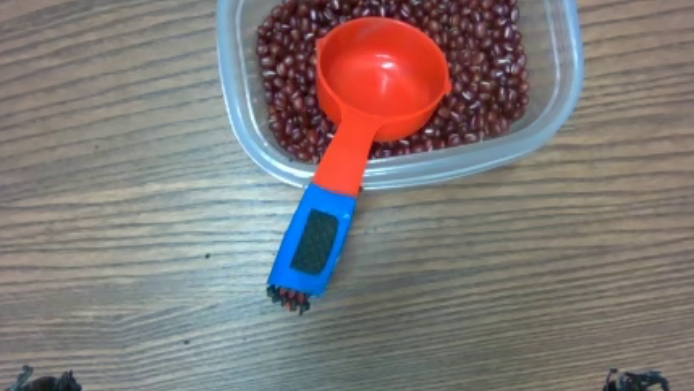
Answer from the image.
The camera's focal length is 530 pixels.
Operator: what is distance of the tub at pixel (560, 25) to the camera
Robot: approx. 241 mm
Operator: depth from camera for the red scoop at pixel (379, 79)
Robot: approx. 277 mm
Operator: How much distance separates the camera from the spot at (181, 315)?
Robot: approx. 301 mm
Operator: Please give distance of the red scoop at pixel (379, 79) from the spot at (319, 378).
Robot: approx. 171 mm
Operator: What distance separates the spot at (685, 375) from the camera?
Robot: approx. 304 mm
